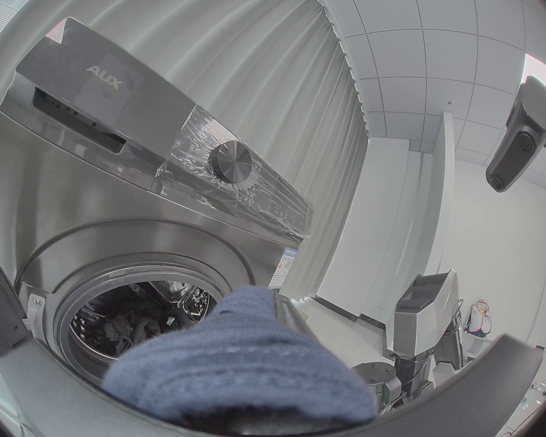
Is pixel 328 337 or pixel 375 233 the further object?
pixel 375 233

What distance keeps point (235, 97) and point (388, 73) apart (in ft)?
6.784

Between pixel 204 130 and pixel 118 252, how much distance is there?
0.613ft

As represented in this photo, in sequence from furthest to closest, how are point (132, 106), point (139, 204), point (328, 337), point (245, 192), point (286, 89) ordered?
point (328, 337), point (286, 89), point (245, 192), point (139, 204), point (132, 106)

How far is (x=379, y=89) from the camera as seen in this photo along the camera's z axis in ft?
5.537

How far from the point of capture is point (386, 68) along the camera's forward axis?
133.7cm

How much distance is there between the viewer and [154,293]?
18.15 inches

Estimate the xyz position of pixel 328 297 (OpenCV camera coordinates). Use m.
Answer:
(0.828, 1.183, 2.382)

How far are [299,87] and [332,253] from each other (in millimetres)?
2143

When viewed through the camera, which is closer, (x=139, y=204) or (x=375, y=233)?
(x=139, y=204)

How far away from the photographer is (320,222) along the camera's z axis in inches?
72.49

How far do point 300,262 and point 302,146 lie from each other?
1142mm

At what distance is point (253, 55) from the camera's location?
27.29 inches

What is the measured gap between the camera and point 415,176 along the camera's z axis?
2.231 m

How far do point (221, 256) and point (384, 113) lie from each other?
3046 mm

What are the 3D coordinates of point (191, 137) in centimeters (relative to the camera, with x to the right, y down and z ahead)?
(-9.7, -9.6, 17.7)

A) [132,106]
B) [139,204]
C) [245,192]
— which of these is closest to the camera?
[132,106]

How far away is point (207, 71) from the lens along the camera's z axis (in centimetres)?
57.5

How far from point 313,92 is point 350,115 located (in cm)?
97.2

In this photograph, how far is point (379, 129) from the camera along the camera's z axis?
2.458 m

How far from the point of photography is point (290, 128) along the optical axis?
42.68 inches

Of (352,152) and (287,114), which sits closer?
(287,114)

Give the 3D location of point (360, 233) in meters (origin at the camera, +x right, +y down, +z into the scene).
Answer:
(1.304, 0.244, 2.413)
